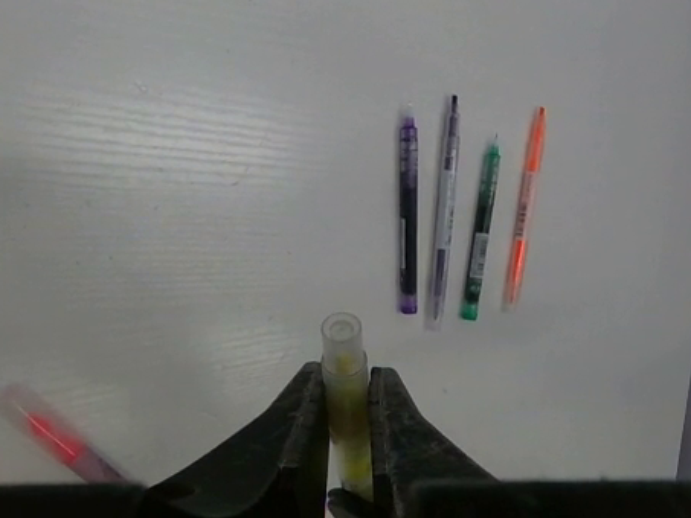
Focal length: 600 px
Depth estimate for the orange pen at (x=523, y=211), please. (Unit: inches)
Maybe 16.3 inches.
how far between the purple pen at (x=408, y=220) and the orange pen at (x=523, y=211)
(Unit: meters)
0.111 meters
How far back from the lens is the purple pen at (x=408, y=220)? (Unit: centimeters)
Its depth is about 34.8 centimeters.
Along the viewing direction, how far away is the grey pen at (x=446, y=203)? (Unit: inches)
Depth: 14.4 inches.
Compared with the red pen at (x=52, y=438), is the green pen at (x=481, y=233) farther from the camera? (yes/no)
yes
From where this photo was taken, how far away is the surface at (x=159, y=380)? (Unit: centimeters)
27.5 centimeters or so.
